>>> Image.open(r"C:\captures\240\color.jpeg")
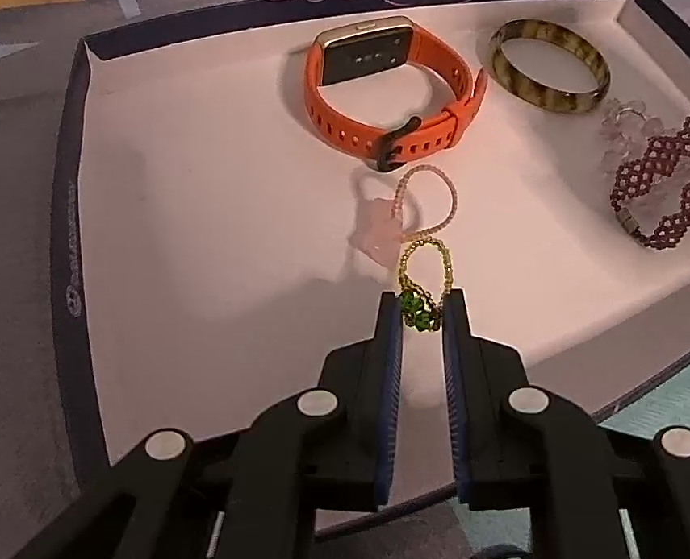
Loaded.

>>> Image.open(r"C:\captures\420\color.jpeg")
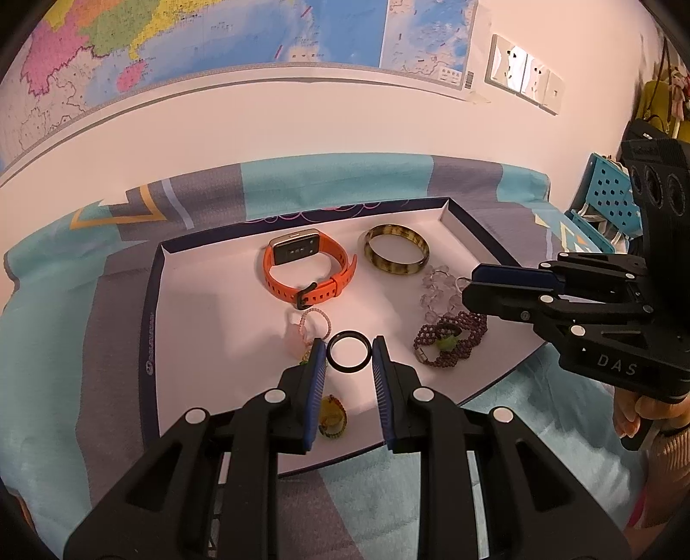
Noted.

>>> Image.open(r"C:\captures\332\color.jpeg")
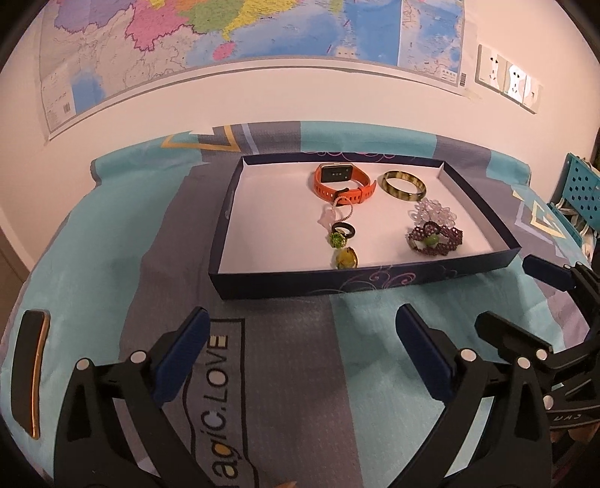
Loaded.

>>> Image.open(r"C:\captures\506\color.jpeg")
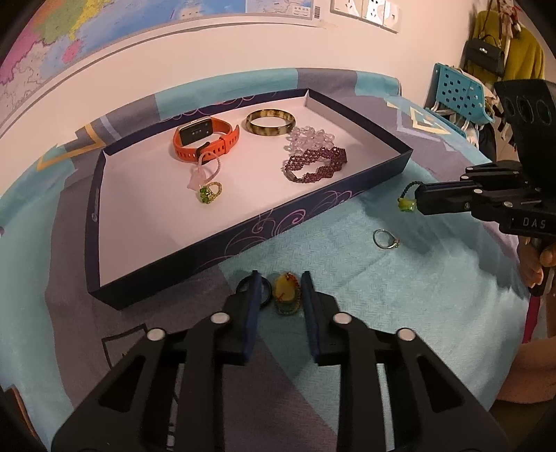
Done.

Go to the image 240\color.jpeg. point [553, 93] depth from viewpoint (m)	0.187
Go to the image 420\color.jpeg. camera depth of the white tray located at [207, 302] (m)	0.180
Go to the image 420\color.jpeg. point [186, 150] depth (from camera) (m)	0.226
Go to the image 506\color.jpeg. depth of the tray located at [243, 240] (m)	0.130
